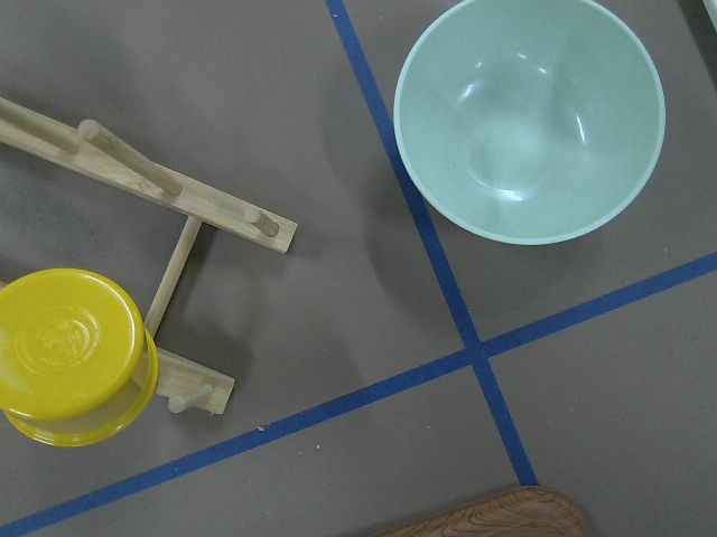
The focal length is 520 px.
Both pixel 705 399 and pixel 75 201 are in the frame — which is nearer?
pixel 705 399

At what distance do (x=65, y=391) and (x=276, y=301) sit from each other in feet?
0.426

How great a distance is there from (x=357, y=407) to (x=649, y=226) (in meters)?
0.203

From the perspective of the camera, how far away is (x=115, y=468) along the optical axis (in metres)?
0.315

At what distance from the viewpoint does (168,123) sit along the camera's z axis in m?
0.328

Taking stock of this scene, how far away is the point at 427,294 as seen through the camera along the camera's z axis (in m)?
0.312

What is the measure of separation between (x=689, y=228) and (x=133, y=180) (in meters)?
0.320

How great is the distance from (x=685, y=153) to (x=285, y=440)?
29.2 centimetres

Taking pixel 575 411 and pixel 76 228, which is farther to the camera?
pixel 76 228

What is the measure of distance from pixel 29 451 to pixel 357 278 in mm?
230

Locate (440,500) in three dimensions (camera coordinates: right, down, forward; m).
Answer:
(0.048, 0.134, 0.303)

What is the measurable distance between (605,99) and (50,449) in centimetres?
38.2

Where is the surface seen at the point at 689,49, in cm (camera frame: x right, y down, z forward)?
(19.9, -13.3, 31.0)

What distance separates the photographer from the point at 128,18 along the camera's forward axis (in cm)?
33.6

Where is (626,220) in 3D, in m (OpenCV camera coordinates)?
(0.158, -0.029, 0.307)

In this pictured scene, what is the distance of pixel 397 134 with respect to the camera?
262mm

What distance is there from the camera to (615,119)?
27.5cm

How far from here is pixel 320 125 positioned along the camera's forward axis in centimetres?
32.3

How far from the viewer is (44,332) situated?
21.7 cm

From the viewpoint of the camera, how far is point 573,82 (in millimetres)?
289

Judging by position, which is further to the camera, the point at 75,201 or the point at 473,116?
the point at 75,201
